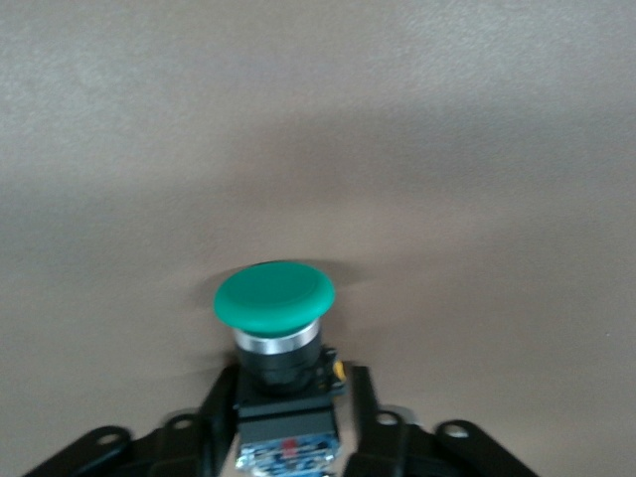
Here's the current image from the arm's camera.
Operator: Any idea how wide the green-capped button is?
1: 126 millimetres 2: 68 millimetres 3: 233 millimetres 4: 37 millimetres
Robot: 4
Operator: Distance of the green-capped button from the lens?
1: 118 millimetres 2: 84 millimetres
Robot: 1
